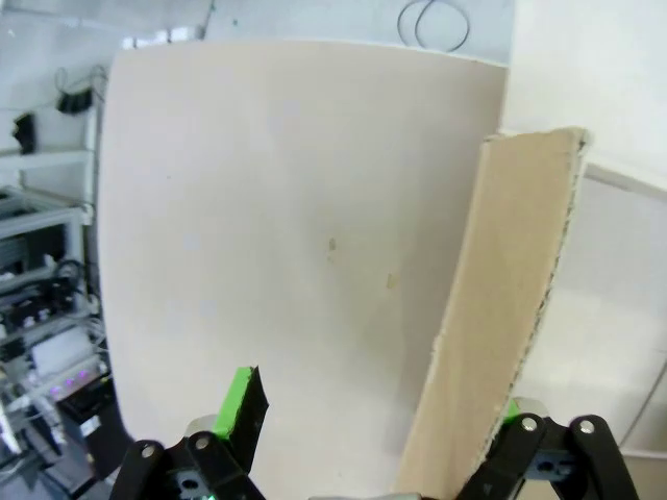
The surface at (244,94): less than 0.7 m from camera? Yes
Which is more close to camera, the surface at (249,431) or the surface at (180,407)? surface at (249,431)
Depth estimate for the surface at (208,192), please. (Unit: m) 0.352
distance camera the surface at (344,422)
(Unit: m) 0.363
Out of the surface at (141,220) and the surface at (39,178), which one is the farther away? surface at (39,178)
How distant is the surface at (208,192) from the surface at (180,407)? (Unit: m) 0.293
